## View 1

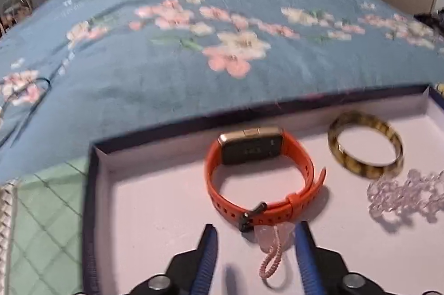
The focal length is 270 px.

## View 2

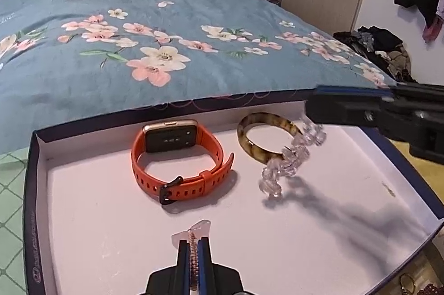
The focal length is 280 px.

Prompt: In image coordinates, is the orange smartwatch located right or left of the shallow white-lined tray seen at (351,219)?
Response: left

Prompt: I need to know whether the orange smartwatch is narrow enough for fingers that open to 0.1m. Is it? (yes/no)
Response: yes

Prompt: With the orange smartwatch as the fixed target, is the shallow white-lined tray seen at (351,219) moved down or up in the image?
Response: up

